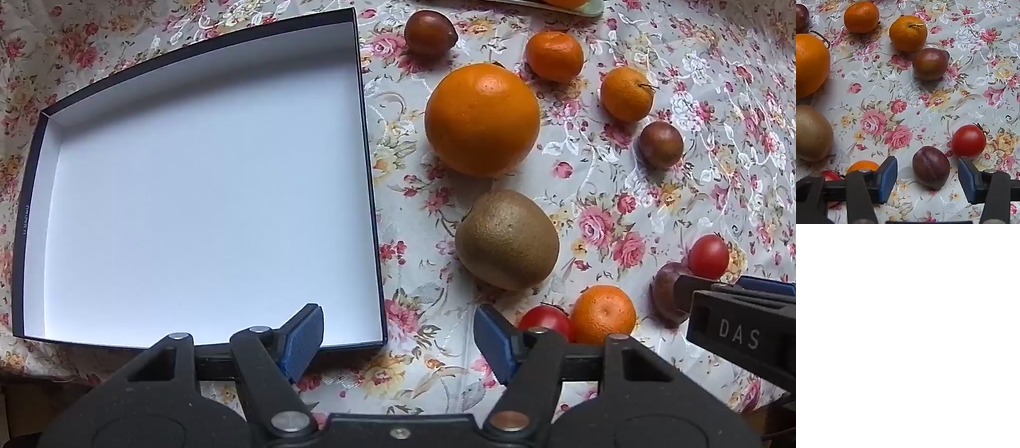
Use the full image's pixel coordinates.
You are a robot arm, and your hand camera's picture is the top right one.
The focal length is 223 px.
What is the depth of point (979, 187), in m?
0.09
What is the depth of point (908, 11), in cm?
26.5
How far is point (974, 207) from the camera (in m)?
0.20
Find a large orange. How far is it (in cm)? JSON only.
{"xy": [800, 65], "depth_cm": 17.7}
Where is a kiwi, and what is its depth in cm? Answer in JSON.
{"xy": [806, 132], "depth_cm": 17.6}
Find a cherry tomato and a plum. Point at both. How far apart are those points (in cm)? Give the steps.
Cherry tomato: at (969, 141), depth ~ 20.5 cm
Plum: at (931, 171), depth ~ 19.1 cm
Difference across the image ~ 4.4 cm
Depth difference = 20.5 - 19.1 = 1.4 cm
Total distance = sqrt(difference across the image**2 + depth difference**2) = sqrt(4.4**2 + 1.4**2) = 4.6 cm
